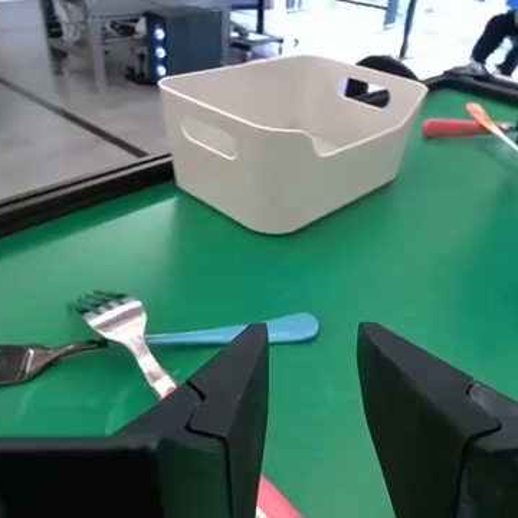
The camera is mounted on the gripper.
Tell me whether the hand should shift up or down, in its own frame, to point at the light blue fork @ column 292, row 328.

down

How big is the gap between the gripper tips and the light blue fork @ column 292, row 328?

about 5.8 in

